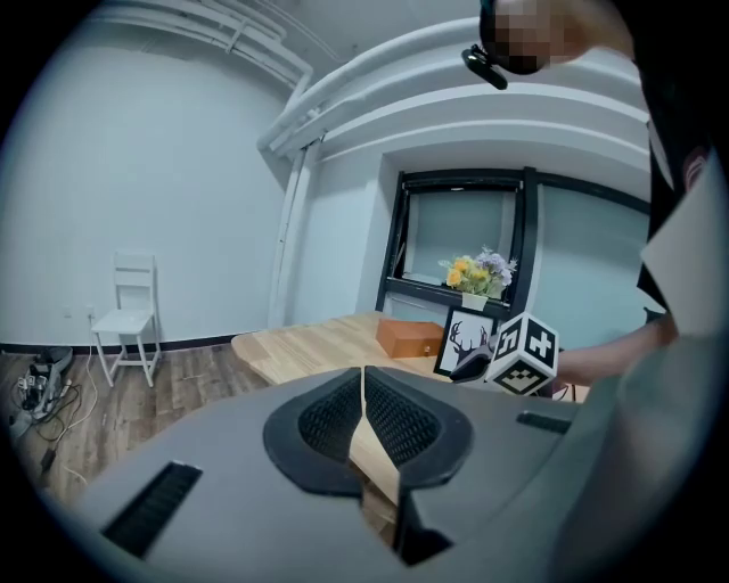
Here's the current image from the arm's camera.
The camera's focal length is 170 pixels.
Would you say the spot at x=363, y=152 lies more than 80cm from where the camera is?
yes
Would you say the spot at x=448, y=243 lies more than 200cm from where the camera is?
no
Would you say the spot at x=337, y=166 lies more than 50cm from where the camera is?
yes
Would you say the spot at x=508, y=247 lies more than 50cm from where the camera is?
yes
Would you say the spot at x=257, y=288 lies more than 100cm from where the camera is?
yes
Would you say the spot at x=500, y=224 lies more than 200cm from where the camera is?
no
How far are the spot at x=363, y=152 and the spot at x=257, y=288 from each other in cm?
about 156.9cm
